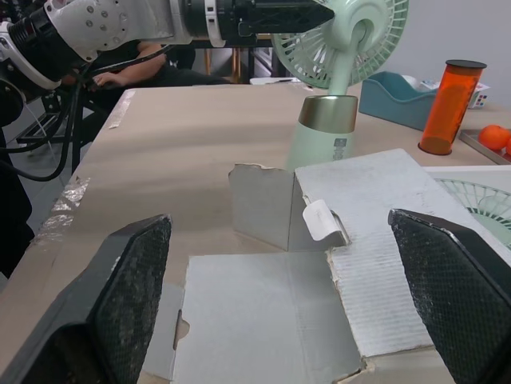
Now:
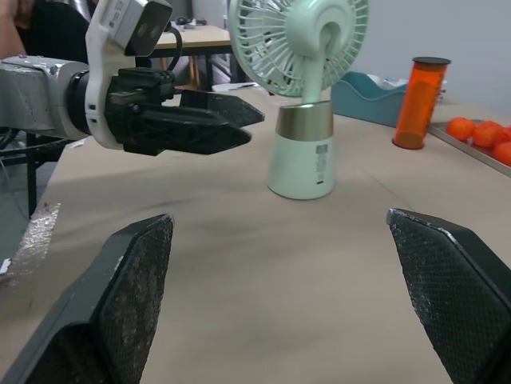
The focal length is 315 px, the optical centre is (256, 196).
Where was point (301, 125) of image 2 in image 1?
[322, 115]
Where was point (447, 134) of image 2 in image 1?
[478, 142]
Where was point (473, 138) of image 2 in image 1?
[506, 148]
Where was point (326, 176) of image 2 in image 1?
hidden
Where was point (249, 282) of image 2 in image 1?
[252, 259]
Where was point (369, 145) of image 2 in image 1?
[393, 146]
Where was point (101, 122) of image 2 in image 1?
moved
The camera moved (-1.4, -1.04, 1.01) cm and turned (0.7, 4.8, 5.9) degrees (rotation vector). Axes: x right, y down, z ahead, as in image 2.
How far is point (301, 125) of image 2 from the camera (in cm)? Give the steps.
In image 1: (322, 115)
Lens distortion: small
With the camera's turn undone = (322, 115) rotated by (-0.7, -4.8, -5.9) degrees = (286, 115)
Parallax in x = 286 - 301 = -15 px
Pixels from centre = 286 - 256 = 30 px
Depth = (focal length × move right - pixels from centre × move ahead) / parallax = (315 × (-1.4) - 30 × 1.01) / (-15) = (-441 - 30.3) / (-15) = -471.3 / (-15) = 31.4 cm
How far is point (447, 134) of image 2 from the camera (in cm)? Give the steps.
In image 1: (478, 142)
Lens distortion: small
With the camera's turn undone = (478, 142) rotated by (-0.7, -4.8, -5.9) degrees = (434, 129)
Parallax in x = 434 - 447 = -13 px
Pixels from centre = 434 - 256 = 178 px
Depth = (focal length × move right - pixels from centre × move ahead) / parallax = (315 × (-1.4) - 178 × 1.01) / (-13) = (-441 - 179.78) / (-13) = -620.78 / (-13) = 47.8 cm
